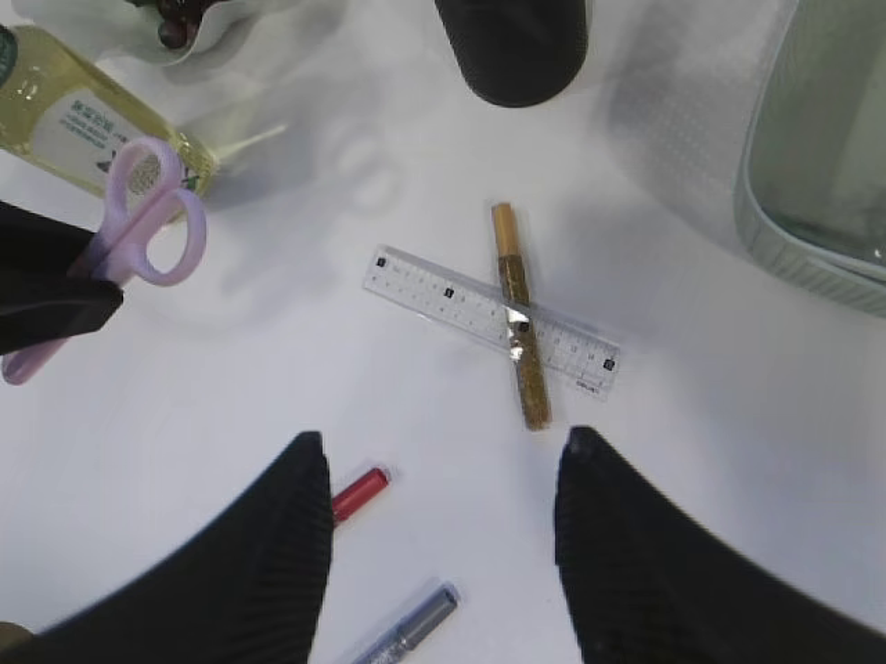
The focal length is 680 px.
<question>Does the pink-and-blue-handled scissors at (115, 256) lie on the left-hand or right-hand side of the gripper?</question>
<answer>Left.</answer>
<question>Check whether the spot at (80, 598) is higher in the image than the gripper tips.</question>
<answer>No.</answer>
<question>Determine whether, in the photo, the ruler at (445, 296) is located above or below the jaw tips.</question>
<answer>Above.</answer>
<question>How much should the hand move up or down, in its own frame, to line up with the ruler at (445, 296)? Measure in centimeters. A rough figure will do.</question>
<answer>Down: 9 centimeters.</answer>
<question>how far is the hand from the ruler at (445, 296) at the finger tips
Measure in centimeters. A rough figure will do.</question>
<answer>Approximately 28 centimeters.</answer>
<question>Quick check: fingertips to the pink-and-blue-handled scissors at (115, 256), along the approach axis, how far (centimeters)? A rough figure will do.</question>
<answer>Approximately 15 centimeters.</answer>
